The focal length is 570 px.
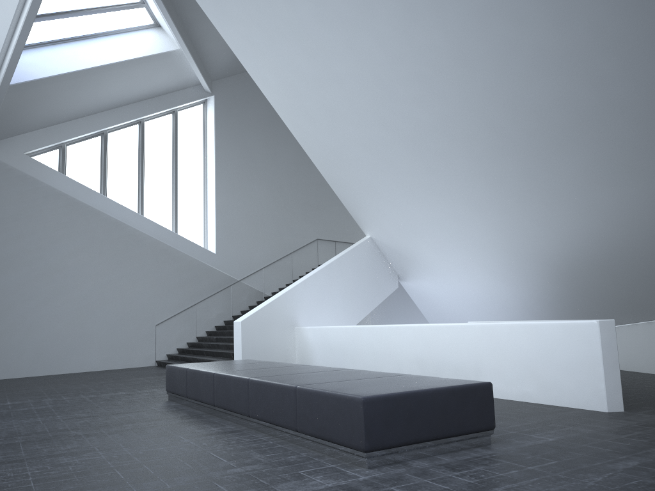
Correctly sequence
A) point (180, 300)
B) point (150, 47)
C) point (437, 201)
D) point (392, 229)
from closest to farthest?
point (437, 201) → point (392, 229) → point (150, 47) → point (180, 300)

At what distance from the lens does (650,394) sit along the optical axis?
8.09 m

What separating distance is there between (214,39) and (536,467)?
17.5 meters

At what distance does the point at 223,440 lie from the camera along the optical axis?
586 centimetres

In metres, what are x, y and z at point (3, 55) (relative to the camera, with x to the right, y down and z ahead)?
(-7.42, -4.34, 12.98)

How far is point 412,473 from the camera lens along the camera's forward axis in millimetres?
4372

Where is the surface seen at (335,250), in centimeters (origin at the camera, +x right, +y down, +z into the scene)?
(35, 24, 2468)

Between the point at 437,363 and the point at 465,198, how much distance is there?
3855 millimetres

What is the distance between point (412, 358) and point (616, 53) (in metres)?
5.63

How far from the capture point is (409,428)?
4766mm

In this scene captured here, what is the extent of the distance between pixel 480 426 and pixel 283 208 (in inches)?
711

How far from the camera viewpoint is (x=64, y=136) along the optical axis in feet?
54.4

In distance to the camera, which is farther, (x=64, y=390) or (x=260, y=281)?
(x=260, y=281)

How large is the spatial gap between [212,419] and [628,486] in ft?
16.2

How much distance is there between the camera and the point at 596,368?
689cm

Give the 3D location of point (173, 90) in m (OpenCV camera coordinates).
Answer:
(-5.28, -5.32, 19.45)

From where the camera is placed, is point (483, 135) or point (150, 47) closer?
point (483, 135)

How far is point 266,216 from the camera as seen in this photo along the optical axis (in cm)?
2199

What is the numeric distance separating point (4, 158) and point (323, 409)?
45.8 ft

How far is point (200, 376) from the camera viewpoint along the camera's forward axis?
793cm

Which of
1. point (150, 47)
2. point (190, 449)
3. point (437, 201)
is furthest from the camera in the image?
point (150, 47)

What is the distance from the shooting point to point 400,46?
360 inches

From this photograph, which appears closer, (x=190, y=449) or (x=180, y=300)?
(x=190, y=449)
